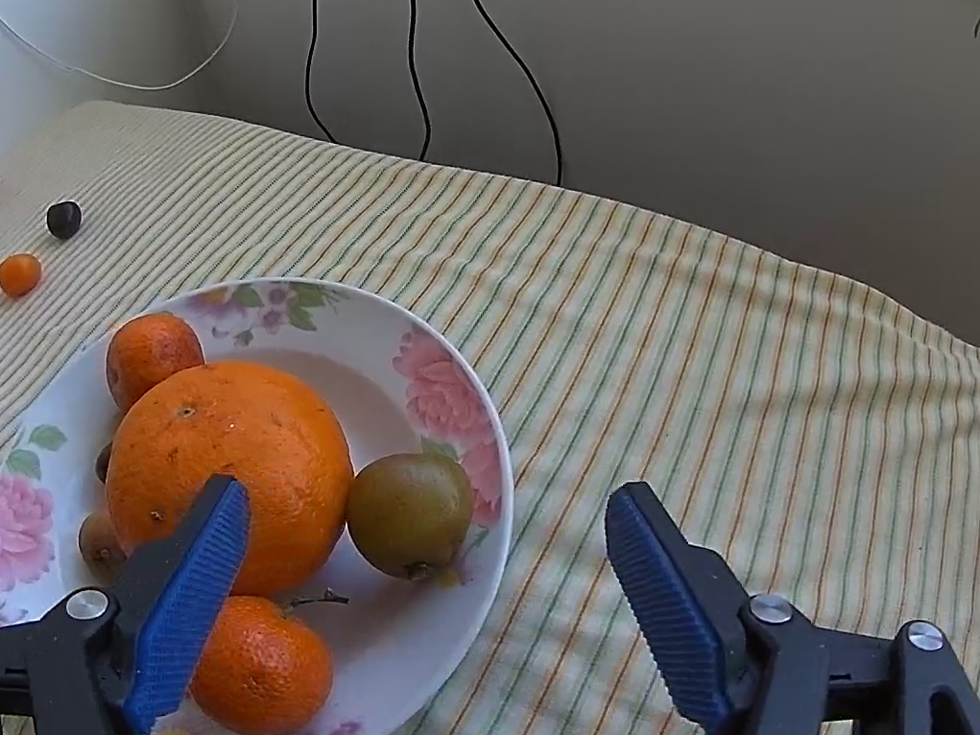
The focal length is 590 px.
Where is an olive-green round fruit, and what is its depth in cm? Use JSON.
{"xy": [411, 505], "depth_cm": 13.9}
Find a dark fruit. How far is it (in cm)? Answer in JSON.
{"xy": [64, 219], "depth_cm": 31.5}
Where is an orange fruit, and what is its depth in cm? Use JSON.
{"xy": [251, 422], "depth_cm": 14.1}
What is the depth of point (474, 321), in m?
0.241
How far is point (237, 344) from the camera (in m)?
0.219
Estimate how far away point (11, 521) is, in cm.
16.1
